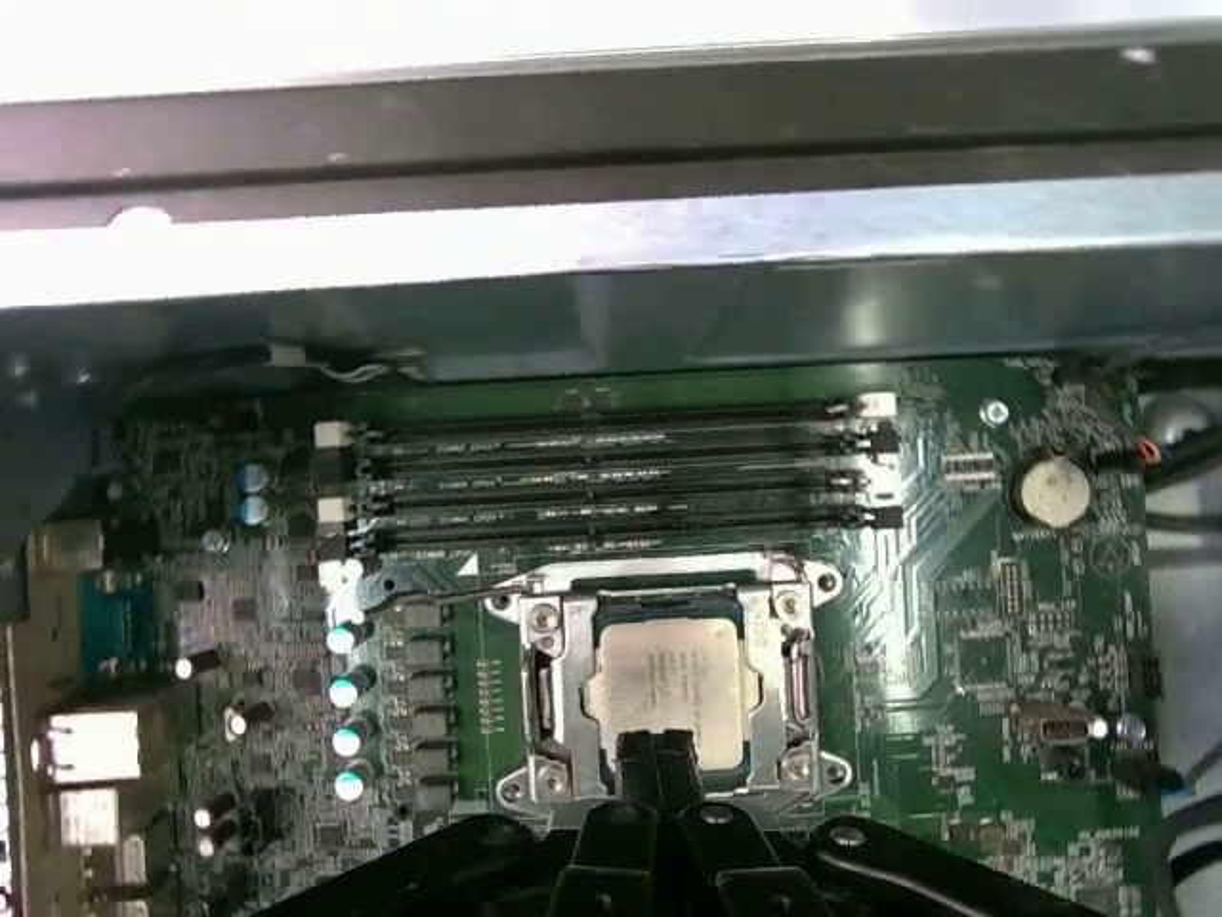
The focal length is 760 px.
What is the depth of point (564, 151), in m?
0.070
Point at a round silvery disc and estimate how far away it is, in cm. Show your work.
Pixel: (1049, 490)
Edges: (1030, 468), (1080, 518)
Size in the image = √((1080 - 1030)² + (518 - 468)²) = 71 px
Real size ≈ 2.0 cm
Distance = focal length · real size / size in the image = 760 · 2.0 / 71 = 21.4 cm
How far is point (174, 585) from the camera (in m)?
0.219
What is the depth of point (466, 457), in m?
0.220
